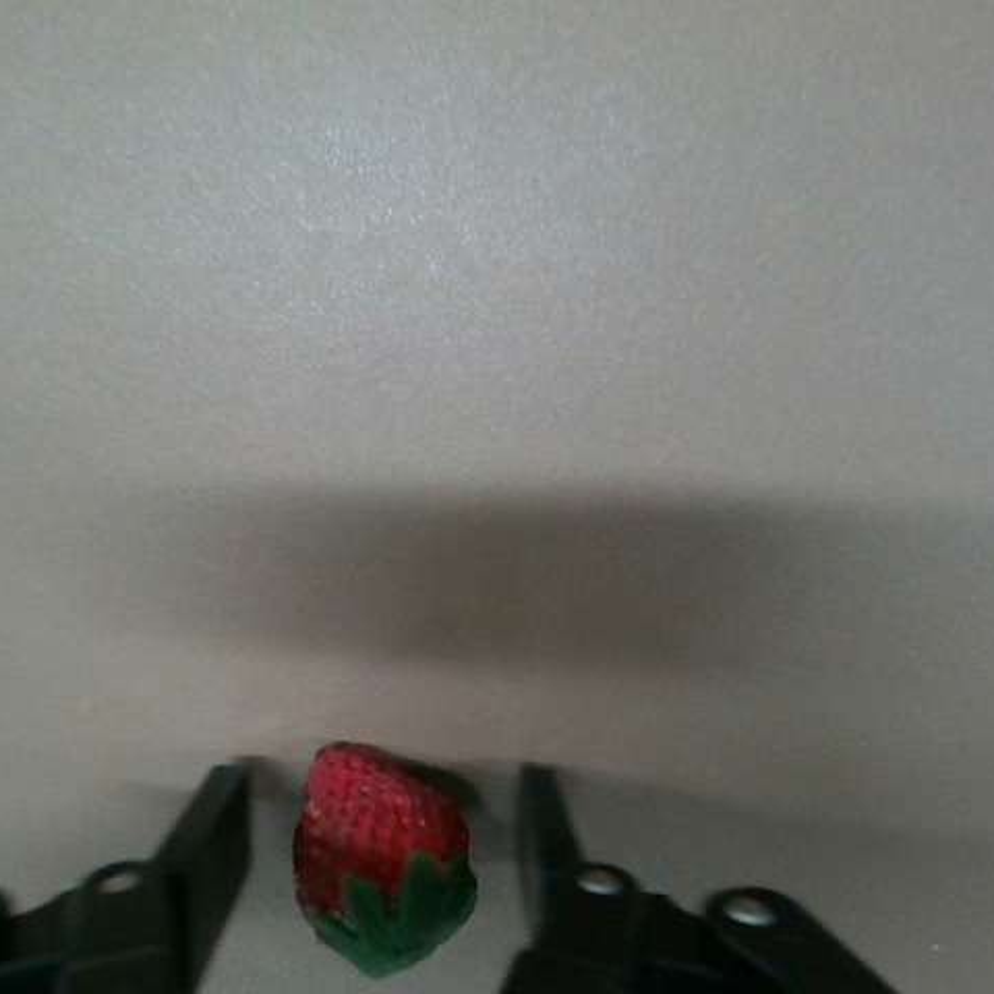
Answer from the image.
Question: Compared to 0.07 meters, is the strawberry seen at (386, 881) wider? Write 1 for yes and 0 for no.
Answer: 0

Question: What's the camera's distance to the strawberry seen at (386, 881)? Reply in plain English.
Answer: The distance between the lens and the strawberry seen at (386, 881) is 13 centimeters.

